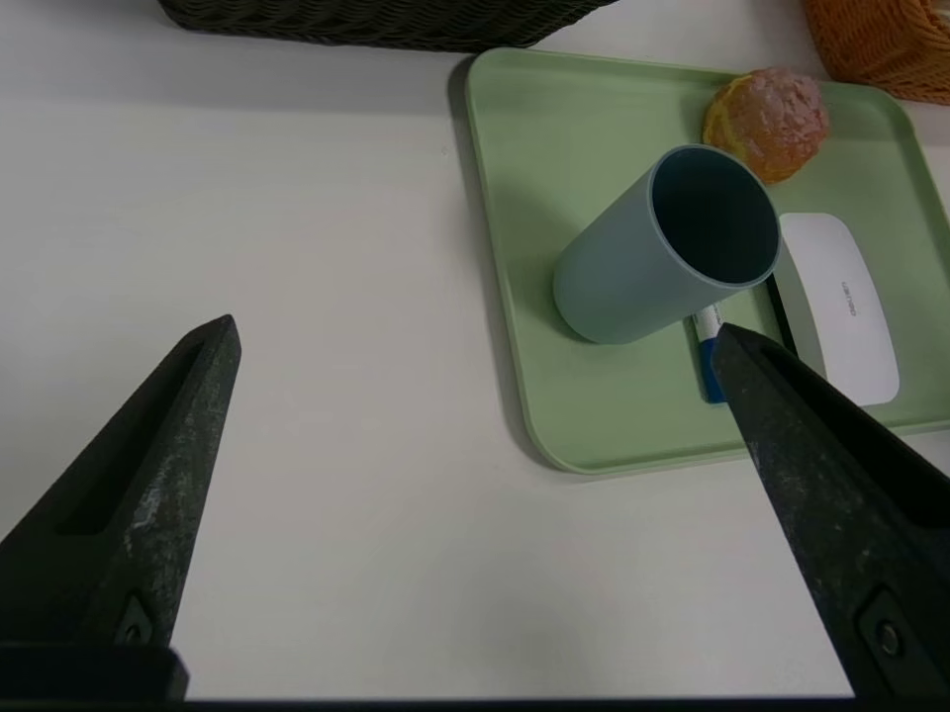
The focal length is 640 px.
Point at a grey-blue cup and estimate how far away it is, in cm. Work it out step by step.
Pixel: (651, 265)
Opposite edges: (554, 290), (766, 194)
Size in pixels = sqrt((766 - 554)^2 + (290 - 194)^2) = 233 px
Real size ≈ 11.1 cm
Depth = focal length * real size / size in pixels = 640 * 11.1 / 233 = 30.5 cm
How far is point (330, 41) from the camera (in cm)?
37.4
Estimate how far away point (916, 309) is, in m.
0.46
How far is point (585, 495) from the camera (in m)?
0.34
